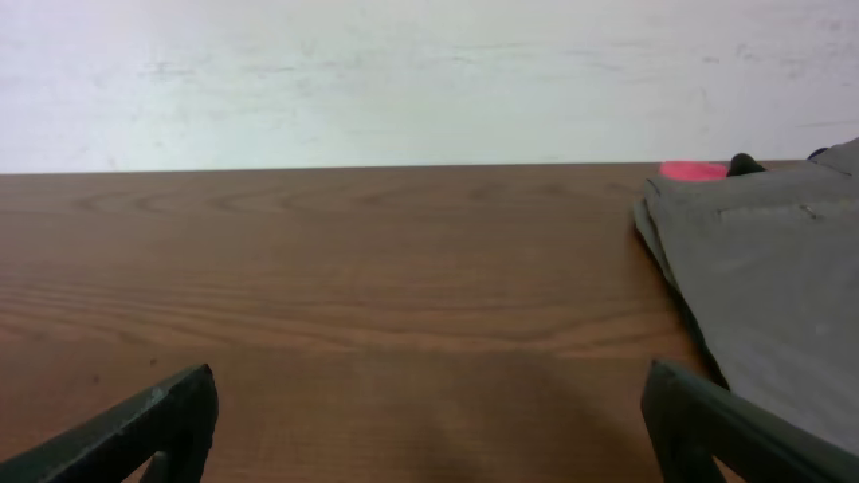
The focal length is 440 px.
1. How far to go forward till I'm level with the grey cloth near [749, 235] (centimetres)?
Approximately 25.4 centimetres.
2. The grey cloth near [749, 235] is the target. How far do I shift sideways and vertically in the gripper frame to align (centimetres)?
Move 26.4 centimetres right and 7.3 centimetres down.
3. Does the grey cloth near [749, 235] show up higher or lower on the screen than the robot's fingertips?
In the image, the grey cloth near [749, 235] appears higher than the robot's fingertips.
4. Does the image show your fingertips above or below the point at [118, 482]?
In the image, the fingertips are above the point at [118, 482].
